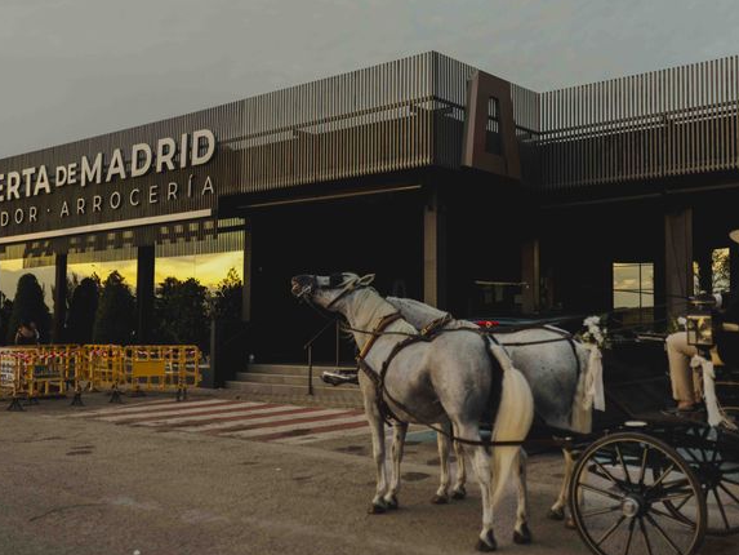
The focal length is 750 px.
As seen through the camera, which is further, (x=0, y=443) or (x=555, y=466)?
(x=0, y=443)

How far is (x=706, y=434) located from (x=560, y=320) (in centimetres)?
276

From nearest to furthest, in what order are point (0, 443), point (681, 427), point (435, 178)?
point (681, 427) → point (0, 443) → point (435, 178)

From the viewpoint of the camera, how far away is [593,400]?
18.4ft

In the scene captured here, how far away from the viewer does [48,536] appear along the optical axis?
5797 mm

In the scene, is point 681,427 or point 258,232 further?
point 258,232

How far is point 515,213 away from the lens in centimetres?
2081

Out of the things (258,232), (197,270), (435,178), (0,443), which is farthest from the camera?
(197,270)

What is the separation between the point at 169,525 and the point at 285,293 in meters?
16.5

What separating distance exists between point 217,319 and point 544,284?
10203 millimetres

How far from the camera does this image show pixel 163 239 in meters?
22.5

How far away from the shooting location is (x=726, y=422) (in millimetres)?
5196

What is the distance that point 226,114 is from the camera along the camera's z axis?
845 inches

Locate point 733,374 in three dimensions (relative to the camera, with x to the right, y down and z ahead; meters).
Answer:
(2.54, 0.68, 5.25)

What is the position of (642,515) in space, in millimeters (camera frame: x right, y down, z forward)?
(1775, 1545, 4885)

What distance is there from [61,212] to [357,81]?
13.4 metres

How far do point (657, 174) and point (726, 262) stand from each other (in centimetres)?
1309

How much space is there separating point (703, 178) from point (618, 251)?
10.8 metres

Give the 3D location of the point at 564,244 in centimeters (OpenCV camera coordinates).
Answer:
(646, -109, 2498)

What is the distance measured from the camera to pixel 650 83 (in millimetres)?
17216

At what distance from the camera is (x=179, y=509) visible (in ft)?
22.1

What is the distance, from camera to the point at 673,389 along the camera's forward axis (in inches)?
237

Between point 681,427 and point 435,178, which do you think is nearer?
point 681,427
